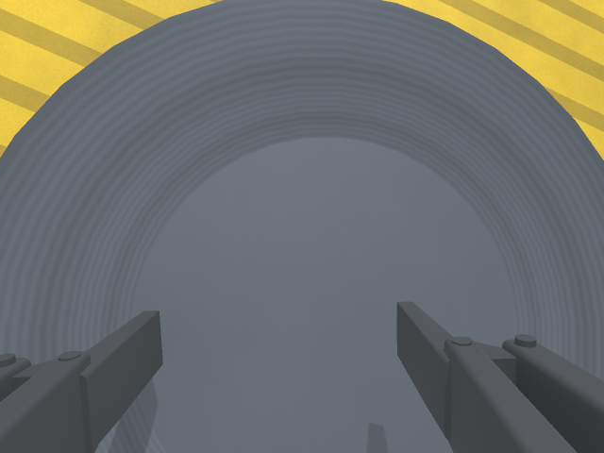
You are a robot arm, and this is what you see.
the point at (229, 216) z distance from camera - 15.7 centimetres
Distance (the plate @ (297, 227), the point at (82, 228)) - 7.7 centimetres
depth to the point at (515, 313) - 16.8 centimetres
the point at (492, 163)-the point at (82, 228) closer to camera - the point at (82, 228)
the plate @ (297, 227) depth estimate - 16.0 centimetres
